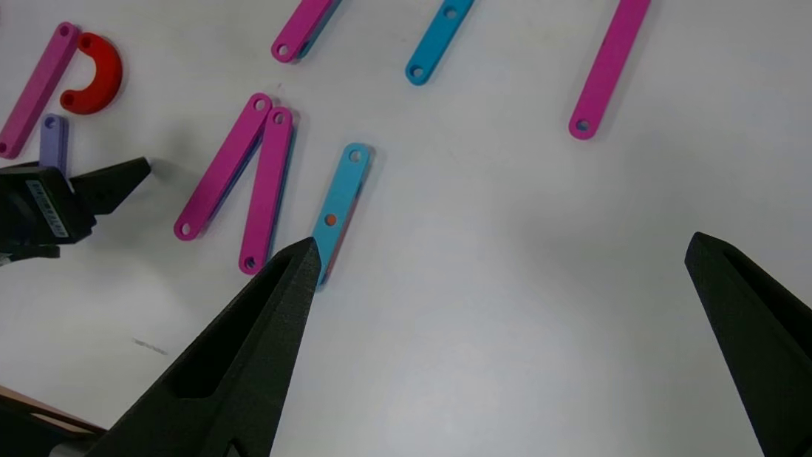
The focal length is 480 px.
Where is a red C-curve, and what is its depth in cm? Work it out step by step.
Pixel: (103, 72)
Endpoints: (83, 114), (107, 38)
Span in pixels = sqrt((107 - 83)**2 + (114 - 38)**2) = 80 px
Real span ~ 6.6 cm
Distance = focal length * real span / span in pixels = 480 * 6.6 / 80 = 39.6 cm
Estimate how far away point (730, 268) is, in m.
0.107
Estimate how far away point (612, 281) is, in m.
0.331
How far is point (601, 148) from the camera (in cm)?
33.9
